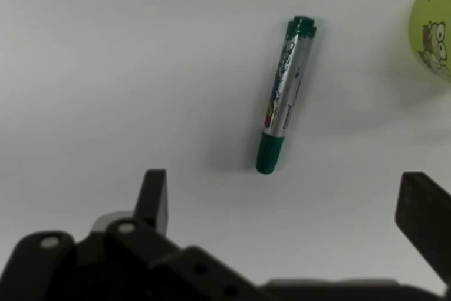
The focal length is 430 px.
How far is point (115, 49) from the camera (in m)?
0.322
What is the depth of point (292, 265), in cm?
38.1
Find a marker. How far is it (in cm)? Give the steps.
Position in the image: (285, 91)
Opposite edges: (265, 174), (304, 16)
Span in pixels = √((304 − 265)² + (174 − 16)²) = 163 px
Physical span ≈ 12.0 cm
Distance = focal length × physical span / span in pixels = 430 × 12.0 / 163 = 31.7 cm
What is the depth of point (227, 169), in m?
0.352
